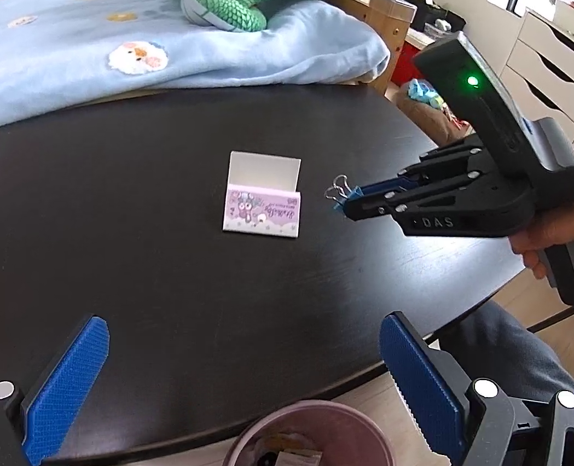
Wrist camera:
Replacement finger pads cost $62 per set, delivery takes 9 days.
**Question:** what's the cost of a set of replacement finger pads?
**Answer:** $62 per set

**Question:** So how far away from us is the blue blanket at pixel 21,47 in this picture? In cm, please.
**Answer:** The blue blanket at pixel 21,47 is at a depth of 39.2 cm.

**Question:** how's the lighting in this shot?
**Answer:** It's bright and looks like daylight, with a soft sheen on the dark tabletop.

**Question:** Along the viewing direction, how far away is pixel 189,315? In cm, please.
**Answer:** The range from the camera to pixel 189,315 is 22.4 cm.

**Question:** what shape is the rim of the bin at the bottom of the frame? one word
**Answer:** Round

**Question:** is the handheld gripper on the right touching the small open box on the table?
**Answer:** No, it isn't.

